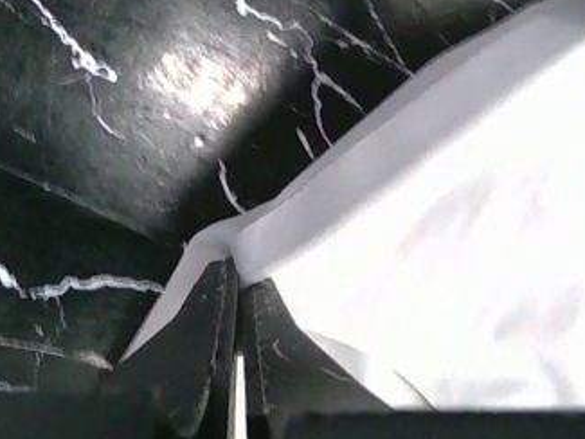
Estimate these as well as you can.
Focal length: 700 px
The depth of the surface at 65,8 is 0.143 m.
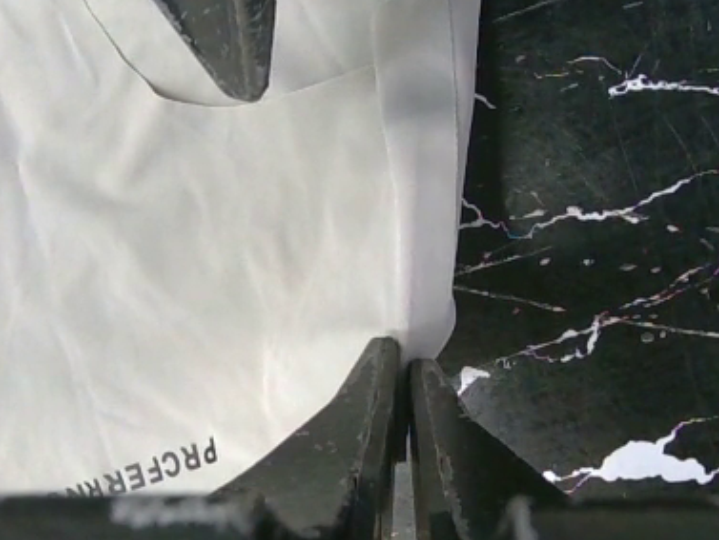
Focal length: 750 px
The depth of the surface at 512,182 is 0.201 m.
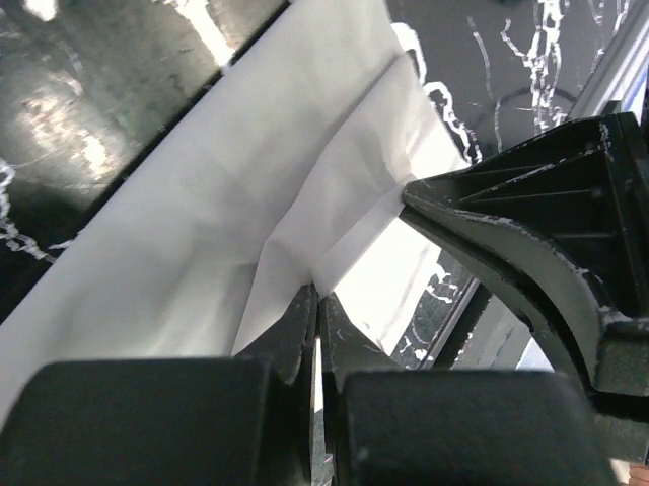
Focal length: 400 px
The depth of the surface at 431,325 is 0.264 m.
